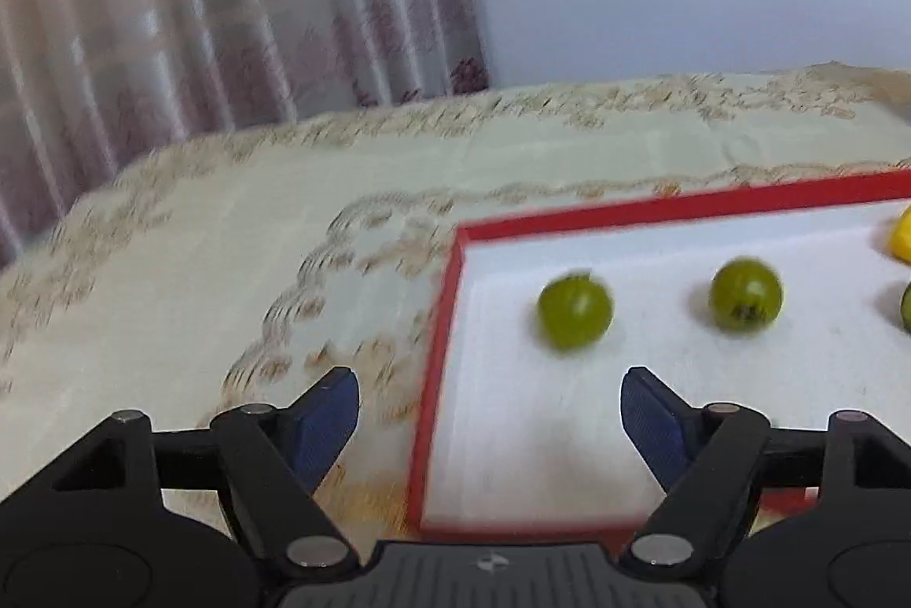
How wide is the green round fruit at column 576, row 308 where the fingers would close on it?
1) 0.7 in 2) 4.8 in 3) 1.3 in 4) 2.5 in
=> 3
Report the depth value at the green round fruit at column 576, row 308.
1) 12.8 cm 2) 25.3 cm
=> 2
